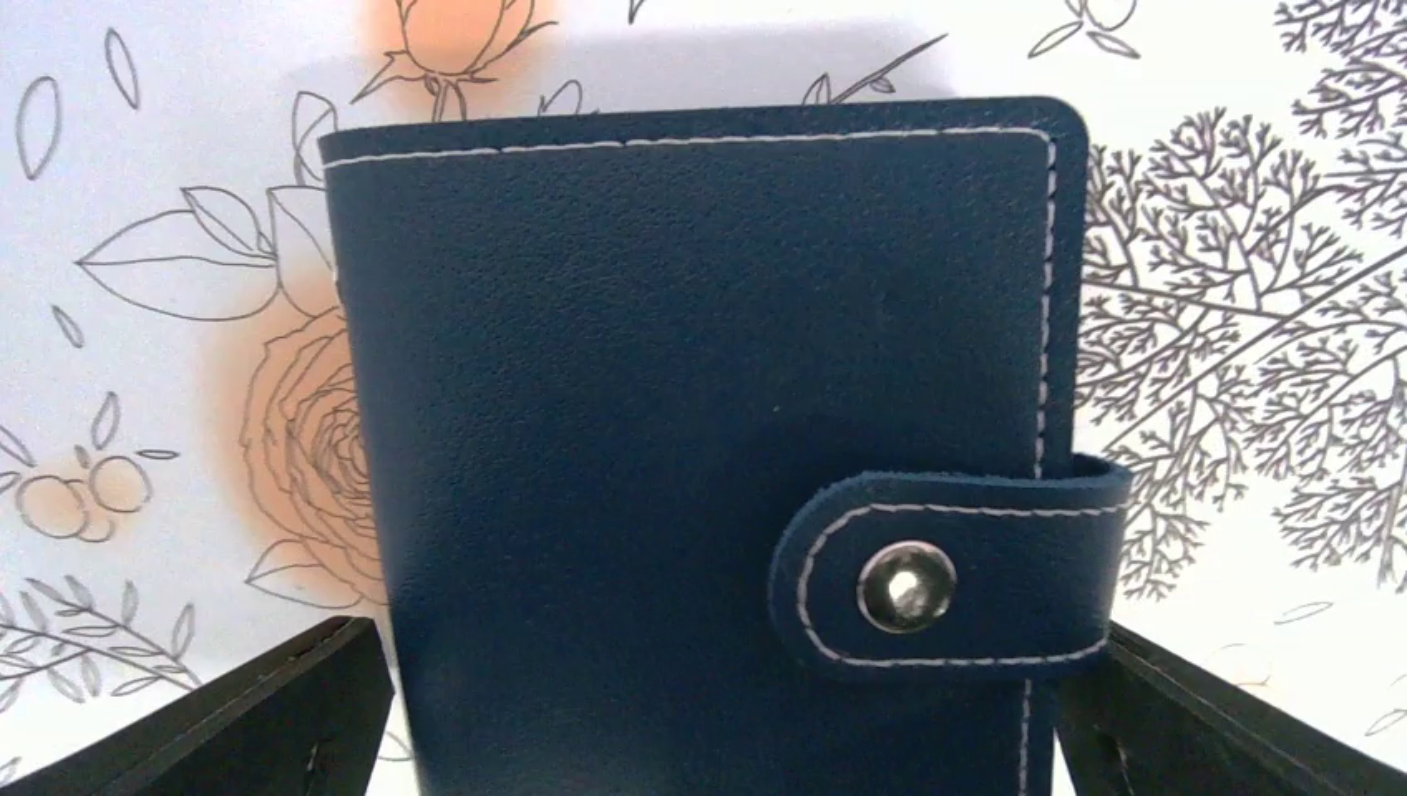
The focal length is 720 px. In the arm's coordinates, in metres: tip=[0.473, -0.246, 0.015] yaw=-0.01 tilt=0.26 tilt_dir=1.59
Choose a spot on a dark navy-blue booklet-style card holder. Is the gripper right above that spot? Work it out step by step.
Dark navy-blue booklet-style card holder: pixel (749, 523)
Spot straight below the gripper: (720, 655)
Offset right in the picture ≈ 0.004 m
Offset up in the picture ≈ 0.024 m
Picture right, in the arm's axes = (cos(yaw), sin(yaw)) = (cos(-0.01), sin(-0.01)) = (1.000, -0.010)
Picture up, in the arm's axes = (-sin(yaw), cos(yaw)) = (0.010, 1.000)
Move = offset right × picture right + offset up × picture up = 0.004 × (1.000, -0.010) + 0.024 × (0.010, 1.000) = (0.004, 0.024) m
Target = tip + move = (0.473, -0.246) + (0.004, 0.024) = (0.477, -0.222) m
Distance to move = √(0.004² + 0.024²) = 0.024 m
Lined up (within 0.02 m)? 0.024 ≥ 0.02, so no
